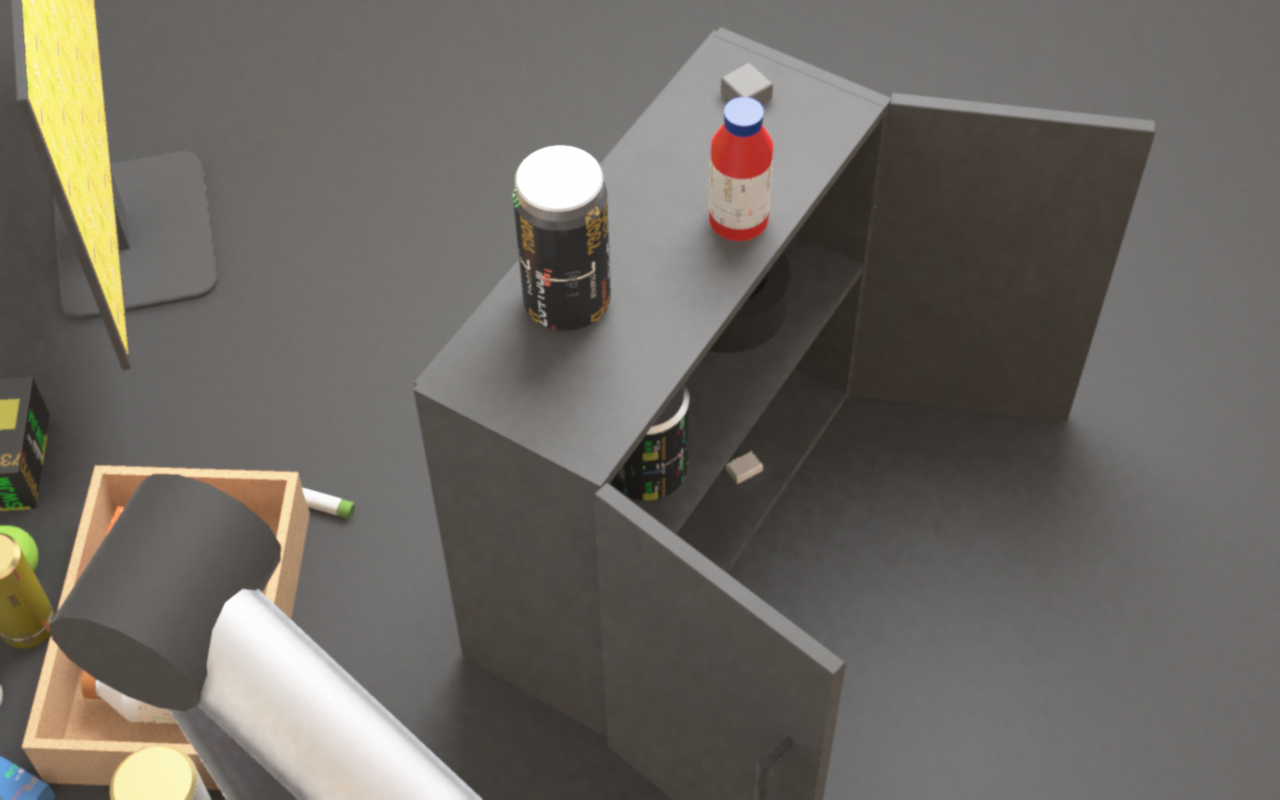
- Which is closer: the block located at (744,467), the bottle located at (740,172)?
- The bottle
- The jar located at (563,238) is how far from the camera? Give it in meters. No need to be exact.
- 1.4 meters
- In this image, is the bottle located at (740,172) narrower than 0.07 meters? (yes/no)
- Yes
